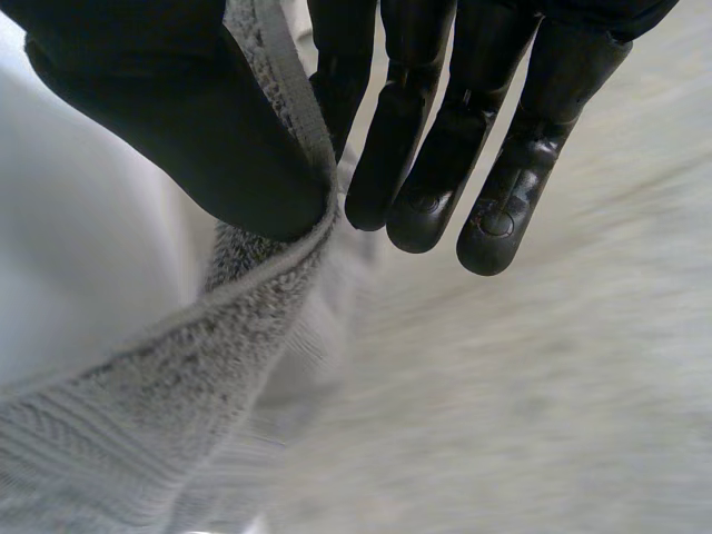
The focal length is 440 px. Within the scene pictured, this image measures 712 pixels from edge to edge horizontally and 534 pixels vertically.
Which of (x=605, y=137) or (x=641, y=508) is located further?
(x=605, y=137)

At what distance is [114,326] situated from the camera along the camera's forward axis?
24.61 inches

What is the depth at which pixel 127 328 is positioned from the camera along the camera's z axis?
62.6 centimetres

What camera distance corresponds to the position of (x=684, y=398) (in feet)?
1.881

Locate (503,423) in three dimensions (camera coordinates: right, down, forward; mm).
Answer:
(197, 208, 567)

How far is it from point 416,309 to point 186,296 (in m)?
0.335

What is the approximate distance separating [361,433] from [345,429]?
0.021 meters

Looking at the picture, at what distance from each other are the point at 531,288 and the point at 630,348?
0.499 ft

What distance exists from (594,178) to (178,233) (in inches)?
26.15

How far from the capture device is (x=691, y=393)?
1.888 feet

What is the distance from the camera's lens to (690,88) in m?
0.758

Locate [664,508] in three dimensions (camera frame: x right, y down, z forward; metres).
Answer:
(0.379, 0.298, 0.527)

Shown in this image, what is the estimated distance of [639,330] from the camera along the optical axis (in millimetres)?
608

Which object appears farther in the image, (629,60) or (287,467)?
(629,60)

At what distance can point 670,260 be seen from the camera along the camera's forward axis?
0.644 metres

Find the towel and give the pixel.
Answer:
[122, 433]

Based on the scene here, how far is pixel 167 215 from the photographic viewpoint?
27.17 inches

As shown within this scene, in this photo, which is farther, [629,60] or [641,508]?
[629,60]
